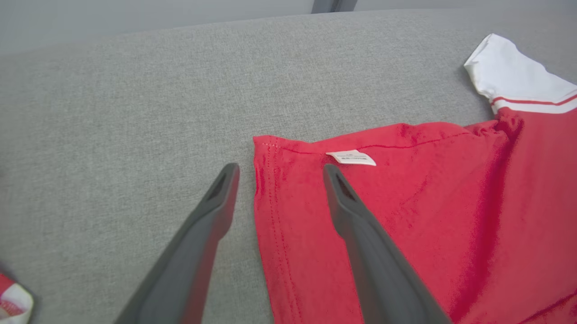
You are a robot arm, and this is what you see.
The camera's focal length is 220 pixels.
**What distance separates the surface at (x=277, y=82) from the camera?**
8.1 inches

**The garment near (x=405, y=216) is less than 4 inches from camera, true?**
nope

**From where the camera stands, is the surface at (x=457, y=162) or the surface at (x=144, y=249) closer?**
the surface at (x=144, y=249)

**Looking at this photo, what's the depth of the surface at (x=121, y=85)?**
7.7 inches

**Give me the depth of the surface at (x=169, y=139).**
6.9 inches

